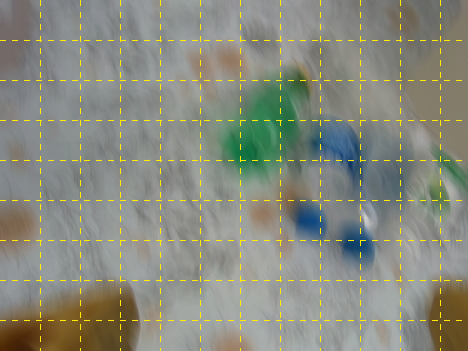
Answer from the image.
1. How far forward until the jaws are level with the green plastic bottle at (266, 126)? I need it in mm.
The green plastic bottle at (266, 126) lies ahead of the gripper tips, along the gripper axis, by 245 mm.
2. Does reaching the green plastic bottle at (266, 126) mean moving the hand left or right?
To reach the green plastic bottle at (266, 126), the hand has to go left.
